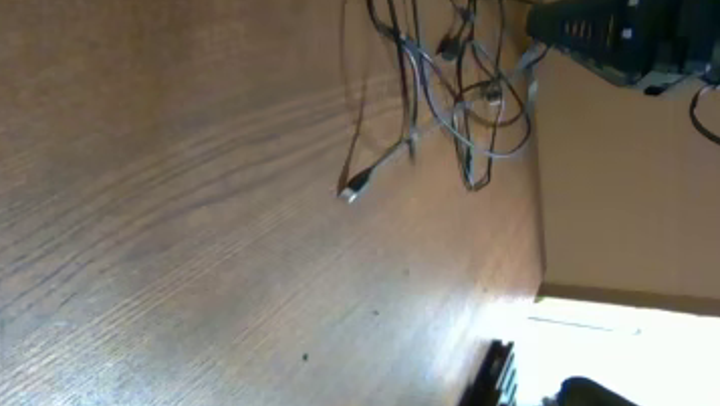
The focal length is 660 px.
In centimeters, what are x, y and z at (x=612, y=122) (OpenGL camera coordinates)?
(35.0, 11.6, -99.1)

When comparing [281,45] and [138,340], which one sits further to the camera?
[281,45]

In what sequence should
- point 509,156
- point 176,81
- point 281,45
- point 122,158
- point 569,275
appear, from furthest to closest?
point 569,275, point 509,156, point 281,45, point 176,81, point 122,158

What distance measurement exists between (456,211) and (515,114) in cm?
29.2

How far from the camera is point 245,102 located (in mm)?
323

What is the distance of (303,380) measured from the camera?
0.379 meters

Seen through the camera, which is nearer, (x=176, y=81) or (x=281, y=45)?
(x=176, y=81)

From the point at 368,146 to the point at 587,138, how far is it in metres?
0.637

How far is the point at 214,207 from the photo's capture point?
302mm

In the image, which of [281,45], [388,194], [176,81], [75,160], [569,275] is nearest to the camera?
[75,160]

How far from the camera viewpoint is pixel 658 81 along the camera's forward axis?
44.6cm

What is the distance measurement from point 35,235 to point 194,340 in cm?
10.1

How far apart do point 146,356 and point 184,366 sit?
0.027 meters

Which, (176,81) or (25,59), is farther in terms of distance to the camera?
(176,81)

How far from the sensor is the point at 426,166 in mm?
577

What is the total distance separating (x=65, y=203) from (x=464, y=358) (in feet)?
1.739

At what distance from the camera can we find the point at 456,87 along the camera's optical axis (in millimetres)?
659

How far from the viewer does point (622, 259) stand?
3.475ft

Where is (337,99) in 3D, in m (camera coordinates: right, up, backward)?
(-0.015, 0.066, -0.420)

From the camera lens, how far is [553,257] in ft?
3.613

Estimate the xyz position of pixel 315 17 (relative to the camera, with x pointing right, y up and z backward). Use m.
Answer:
(-0.028, 0.113, -0.394)

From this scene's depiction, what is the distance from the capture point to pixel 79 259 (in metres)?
0.226

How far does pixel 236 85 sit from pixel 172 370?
0.138 metres
